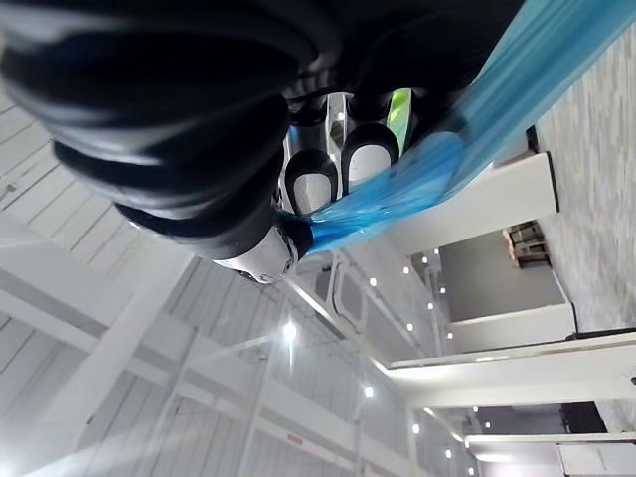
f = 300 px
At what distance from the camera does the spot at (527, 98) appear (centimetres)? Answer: Approximately 9.1 centimetres
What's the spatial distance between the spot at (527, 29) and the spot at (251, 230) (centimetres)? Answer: Approximately 9.2 centimetres
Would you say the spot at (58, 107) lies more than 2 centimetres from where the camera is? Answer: Yes
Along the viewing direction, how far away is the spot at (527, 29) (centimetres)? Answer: Approximately 8.0 centimetres
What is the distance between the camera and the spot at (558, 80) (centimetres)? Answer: Approximately 8.8 centimetres
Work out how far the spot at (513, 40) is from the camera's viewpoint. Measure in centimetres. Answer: Approximately 8.2 centimetres
